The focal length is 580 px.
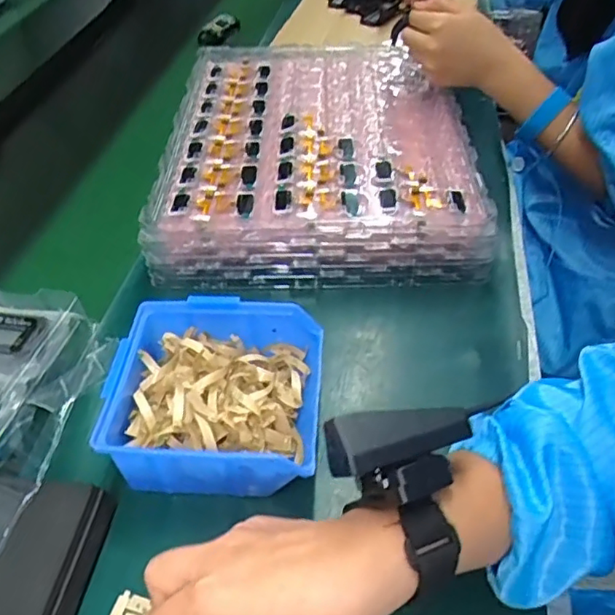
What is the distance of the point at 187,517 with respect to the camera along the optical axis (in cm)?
37.8

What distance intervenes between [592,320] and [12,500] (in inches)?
25.72

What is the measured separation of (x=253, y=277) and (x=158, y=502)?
21.2 centimetres

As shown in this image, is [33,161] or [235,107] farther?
[33,161]

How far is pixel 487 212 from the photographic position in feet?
1.60

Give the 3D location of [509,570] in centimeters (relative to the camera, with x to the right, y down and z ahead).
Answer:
(10.0, 13.0, 28.7)

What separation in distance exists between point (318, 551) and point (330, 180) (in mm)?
359

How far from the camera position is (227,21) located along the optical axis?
3.072 ft

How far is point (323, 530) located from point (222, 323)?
186 millimetres

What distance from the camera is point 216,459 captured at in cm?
34.1

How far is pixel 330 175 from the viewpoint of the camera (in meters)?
0.55

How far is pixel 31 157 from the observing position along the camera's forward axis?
1.14 m

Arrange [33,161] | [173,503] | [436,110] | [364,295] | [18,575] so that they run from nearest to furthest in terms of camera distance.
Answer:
[18,575]
[173,503]
[364,295]
[436,110]
[33,161]

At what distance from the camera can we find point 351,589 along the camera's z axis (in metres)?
0.26

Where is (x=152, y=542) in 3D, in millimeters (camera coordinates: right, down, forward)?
(-99, 151, 371)

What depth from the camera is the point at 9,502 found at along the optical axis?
344mm

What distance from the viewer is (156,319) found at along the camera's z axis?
42.4 centimetres

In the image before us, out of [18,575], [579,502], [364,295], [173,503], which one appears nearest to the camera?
[579,502]

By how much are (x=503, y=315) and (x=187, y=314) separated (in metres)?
0.26

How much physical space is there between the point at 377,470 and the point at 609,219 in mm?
452

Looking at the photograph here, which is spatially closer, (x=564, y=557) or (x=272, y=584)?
(x=272, y=584)

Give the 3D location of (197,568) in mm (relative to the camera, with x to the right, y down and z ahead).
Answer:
(-52, 124, 275)

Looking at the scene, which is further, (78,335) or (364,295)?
(364,295)
